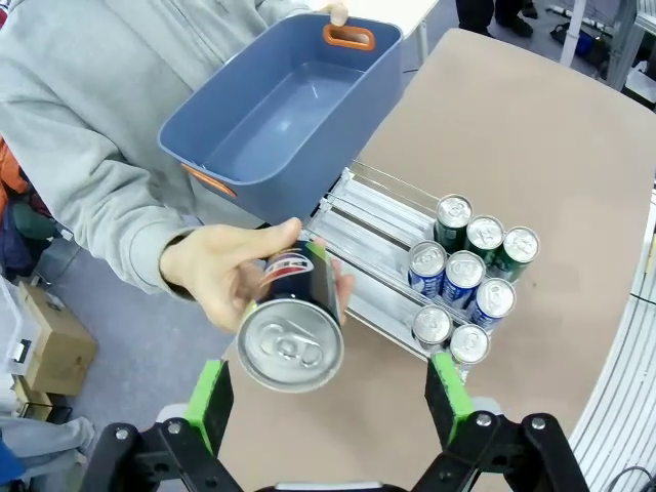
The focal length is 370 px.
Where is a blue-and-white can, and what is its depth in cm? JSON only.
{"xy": [426, 255], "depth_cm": 48.3}
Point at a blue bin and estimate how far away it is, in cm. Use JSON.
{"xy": [270, 132], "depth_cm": 50.5}
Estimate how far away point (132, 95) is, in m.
0.428
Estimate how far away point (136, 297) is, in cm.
179.2
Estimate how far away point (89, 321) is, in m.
1.818
